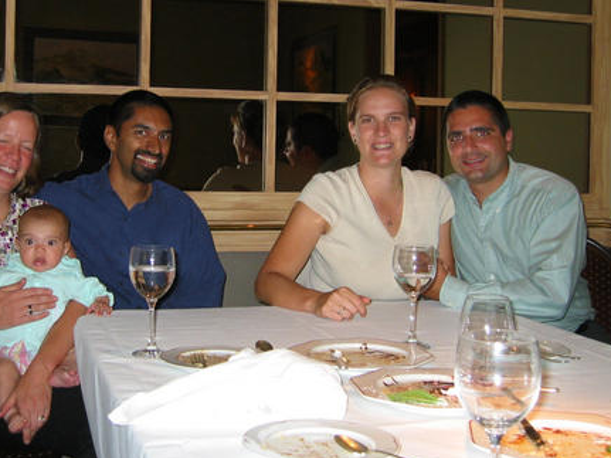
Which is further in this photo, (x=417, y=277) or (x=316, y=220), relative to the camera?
(x=316, y=220)

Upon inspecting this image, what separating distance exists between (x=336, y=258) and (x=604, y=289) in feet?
2.82

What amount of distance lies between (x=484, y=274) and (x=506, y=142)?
1.35 feet

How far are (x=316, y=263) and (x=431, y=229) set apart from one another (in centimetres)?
34

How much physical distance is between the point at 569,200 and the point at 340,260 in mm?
686

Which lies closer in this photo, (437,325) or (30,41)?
(437,325)

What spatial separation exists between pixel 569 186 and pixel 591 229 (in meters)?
1.07

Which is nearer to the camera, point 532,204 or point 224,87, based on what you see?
point 532,204

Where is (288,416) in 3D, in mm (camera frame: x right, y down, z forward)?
(-22, 232, 924)

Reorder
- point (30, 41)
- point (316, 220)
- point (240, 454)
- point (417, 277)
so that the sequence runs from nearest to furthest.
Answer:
point (240, 454) → point (417, 277) → point (316, 220) → point (30, 41)

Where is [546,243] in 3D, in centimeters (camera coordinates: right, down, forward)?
(67, 4, 212)

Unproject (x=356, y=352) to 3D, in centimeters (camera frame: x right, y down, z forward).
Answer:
(9, 22, 131)

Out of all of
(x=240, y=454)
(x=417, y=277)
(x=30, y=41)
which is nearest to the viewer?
(x=240, y=454)

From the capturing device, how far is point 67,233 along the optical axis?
5.77ft

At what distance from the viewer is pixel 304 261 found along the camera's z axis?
6.71 ft

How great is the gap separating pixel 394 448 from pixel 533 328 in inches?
34.2

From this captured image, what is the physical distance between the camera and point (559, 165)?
130 inches

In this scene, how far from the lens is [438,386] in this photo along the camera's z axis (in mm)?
1080

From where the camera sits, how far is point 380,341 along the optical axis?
136cm

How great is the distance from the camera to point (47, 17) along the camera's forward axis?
8.12 feet

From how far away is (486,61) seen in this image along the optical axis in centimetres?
313

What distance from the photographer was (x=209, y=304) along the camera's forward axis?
220cm

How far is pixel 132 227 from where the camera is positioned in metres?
2.16
